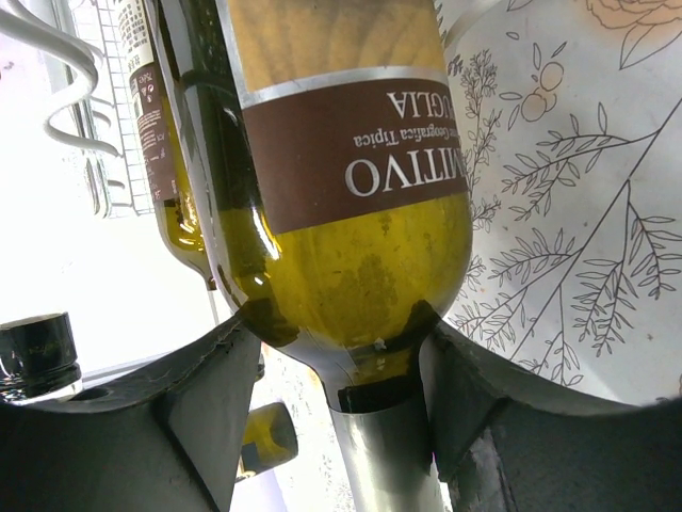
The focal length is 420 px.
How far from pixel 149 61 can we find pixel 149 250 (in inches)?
18.87

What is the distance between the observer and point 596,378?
133 mm

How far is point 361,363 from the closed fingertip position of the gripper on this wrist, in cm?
4.6

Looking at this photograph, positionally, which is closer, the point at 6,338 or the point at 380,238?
the point at 380,238

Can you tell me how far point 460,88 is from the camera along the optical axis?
163 millimetres

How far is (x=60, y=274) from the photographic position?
632 millimetres

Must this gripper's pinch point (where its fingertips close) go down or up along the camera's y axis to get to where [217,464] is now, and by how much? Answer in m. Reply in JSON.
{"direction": "down", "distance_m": 0.030}

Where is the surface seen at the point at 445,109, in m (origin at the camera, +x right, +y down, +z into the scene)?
(0.026, -0.038, 0.106)

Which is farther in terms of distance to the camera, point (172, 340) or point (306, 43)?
point (172, 340)

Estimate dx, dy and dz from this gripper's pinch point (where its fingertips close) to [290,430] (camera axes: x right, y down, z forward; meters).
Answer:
(-0.061, 0.187, 0.353)

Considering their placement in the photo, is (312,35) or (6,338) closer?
(312,35)

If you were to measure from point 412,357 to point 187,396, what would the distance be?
2.28 inches

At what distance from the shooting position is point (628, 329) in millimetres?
121

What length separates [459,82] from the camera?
163mm

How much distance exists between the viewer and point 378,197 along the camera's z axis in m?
0.094

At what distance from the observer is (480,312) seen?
177mm

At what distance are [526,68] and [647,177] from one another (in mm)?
53

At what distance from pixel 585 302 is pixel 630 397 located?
0.100 feet

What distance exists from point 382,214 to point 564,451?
58 millimetres

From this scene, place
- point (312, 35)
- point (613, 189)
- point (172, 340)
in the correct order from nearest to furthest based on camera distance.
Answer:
point (312, 35) < point (613, 189) < point (172, 340)

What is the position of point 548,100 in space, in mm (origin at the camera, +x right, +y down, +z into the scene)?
(66, -51, 131)

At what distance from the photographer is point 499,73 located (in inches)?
5.74

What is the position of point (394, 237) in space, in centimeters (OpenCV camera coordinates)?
(1.2, -0.5, 9.6)

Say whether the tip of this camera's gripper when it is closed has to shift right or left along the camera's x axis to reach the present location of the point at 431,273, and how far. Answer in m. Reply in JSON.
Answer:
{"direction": "right", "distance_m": 0.024}

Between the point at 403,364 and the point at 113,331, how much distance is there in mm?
788

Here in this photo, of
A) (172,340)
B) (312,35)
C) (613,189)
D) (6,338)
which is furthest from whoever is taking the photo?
(172,340)

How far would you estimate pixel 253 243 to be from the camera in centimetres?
9.8
